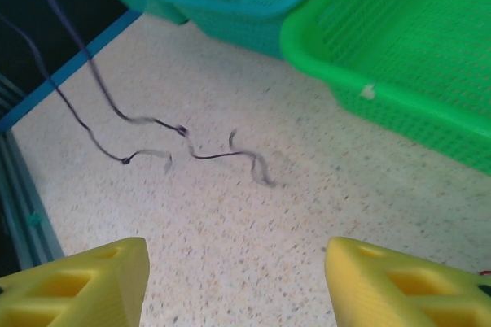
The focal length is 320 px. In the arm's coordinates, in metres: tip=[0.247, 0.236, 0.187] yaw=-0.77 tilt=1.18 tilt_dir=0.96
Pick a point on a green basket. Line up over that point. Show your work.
Green basket: at (394, 30)
Going straight down, the gripper lands: below the picture
Error right in the picture ≈ 0.129 m
Error up in the picture ≈ 0.277 m
Picture right, in the arm's axes = (cos(yaw), sin(yaw)) = (cos(-0.77), sin(-0.77)) = (0.718, -0.696)
Picture up, in the arm's axes = (-sin(yaw), cos(yaw)) = (0.696, 0.718)
Move = error right * picture right + error up * picture up = 0.129 * (0.718, -0.696) + 0.277 * (0.696, 0.718) = (0.285, 0.109) m
Target = tip + move = (0.247, 0.236) + (0.285, 0.109) = (0.532, 0.345) m
Distance to move = sqrt(0.285^2 + 0.109^2) = 0.305 m
Already lined up (within 0.02 m)? 0.305 >= 0.02, so no
